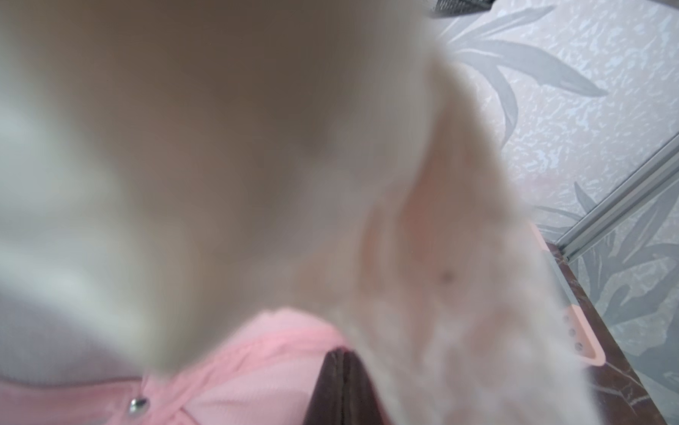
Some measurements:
From the lens, point (x=562, y=162) is about 18 inches away.
The camera's distance to point (x=520, y=85) comes out to 16 inches.
From the viewpoint of this photo, point (x=564, y=54) is 15 inches away.
